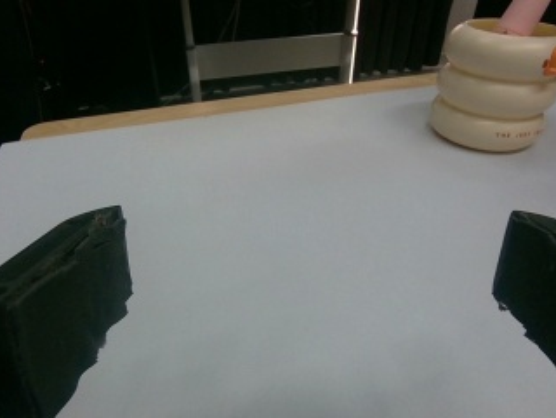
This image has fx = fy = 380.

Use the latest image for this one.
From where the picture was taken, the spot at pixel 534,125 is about 0.334m away.
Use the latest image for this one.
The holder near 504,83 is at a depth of 0.312m.
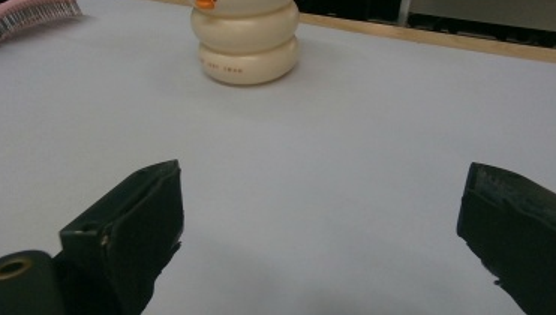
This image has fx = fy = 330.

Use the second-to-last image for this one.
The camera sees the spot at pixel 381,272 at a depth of 0.226m.
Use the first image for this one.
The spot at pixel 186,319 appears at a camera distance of 0.199m.
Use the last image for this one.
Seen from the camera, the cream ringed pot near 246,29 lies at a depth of 0.276m.
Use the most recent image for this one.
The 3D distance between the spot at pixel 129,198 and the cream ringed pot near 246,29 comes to 0.237m.
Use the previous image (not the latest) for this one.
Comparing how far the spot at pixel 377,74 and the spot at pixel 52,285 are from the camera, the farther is the spot at pixel 377,74.
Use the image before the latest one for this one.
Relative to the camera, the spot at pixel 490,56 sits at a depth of 0.304m.
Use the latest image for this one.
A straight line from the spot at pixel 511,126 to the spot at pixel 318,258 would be 0.196m long.
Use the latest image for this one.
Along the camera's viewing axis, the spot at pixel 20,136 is 0.272m out.
